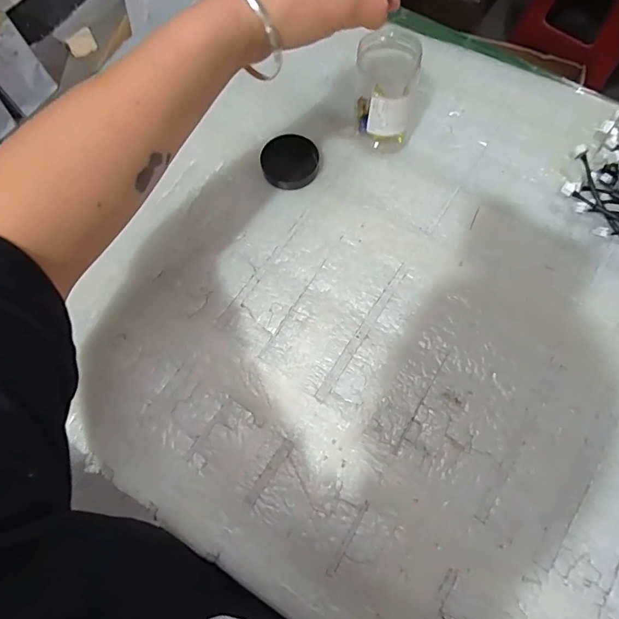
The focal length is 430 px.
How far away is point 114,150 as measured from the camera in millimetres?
251

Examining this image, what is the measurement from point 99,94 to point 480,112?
1.267 ft

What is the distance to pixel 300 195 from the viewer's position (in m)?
0.438

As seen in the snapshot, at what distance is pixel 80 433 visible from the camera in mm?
372

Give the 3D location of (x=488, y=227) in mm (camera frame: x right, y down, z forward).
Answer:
(175, -80, 414)

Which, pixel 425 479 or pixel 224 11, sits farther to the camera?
pixel 425 479

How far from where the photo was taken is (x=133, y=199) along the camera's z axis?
0.903ft

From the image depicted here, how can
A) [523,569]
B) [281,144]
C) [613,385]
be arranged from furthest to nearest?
[281,144] → [613,385] → [523,569]

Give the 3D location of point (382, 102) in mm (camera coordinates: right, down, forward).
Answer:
(67, -189, 393)

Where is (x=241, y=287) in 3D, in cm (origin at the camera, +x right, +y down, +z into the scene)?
(-6.3, -2.0, 40.5)

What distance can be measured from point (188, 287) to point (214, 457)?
15.4 cm

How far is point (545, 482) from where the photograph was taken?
335mm

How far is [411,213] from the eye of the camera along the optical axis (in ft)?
1.393

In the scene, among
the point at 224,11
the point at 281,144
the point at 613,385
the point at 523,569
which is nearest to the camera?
the point at 224,11

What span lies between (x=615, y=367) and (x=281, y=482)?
301 millimetres

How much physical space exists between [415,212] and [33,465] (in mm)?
363

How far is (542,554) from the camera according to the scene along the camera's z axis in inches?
12.57

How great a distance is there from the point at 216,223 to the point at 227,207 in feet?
0.068

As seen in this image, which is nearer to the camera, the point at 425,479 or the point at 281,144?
the point at 425,479

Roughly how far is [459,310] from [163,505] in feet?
0.978

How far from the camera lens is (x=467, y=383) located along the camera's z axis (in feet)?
1.198

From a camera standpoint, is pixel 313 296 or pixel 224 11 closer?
pixel 224 11

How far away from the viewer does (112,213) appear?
0.869 ft
